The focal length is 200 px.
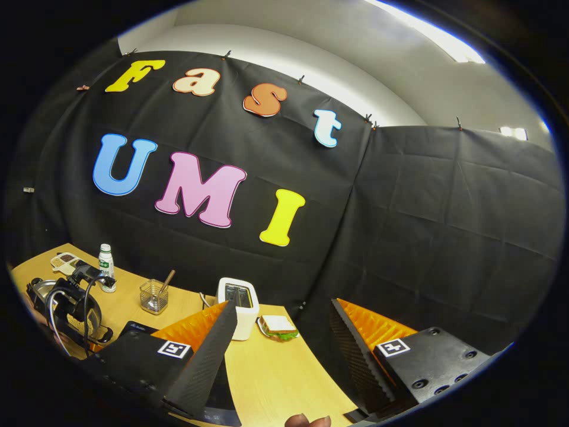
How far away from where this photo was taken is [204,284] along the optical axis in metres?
0.832

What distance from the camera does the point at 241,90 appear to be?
2.873 feet

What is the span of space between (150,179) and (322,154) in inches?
36.45

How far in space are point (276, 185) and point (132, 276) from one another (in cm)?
85.4

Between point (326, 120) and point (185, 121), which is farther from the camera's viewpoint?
point (326, 120)

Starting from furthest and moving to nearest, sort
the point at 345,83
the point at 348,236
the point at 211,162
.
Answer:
the point at 345,83
the point at 348,236
the point at 211,162

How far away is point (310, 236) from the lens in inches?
40.17

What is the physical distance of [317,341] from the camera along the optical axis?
0.842m

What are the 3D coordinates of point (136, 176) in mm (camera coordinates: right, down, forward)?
(-694, -204, 687)

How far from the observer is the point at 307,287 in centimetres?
104.9

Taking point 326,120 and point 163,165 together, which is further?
point 326,120

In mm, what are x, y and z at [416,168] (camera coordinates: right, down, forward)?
(732, -291, 853)

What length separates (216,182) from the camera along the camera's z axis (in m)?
0.839

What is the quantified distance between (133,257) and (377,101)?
8.673 feet

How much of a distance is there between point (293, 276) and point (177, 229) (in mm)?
665

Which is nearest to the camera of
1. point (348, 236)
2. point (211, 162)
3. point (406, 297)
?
point (406, 297)

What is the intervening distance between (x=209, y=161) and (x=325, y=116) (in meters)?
0.767

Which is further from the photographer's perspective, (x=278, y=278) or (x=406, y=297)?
(x=278, y=278)

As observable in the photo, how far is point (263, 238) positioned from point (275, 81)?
110.7cm

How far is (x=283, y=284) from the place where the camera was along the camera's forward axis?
0.989 m

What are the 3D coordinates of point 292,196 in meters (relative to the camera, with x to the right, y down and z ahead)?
(0.041, -0.098, 0.971)

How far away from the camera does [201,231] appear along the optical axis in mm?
824

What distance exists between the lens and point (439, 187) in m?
0.716
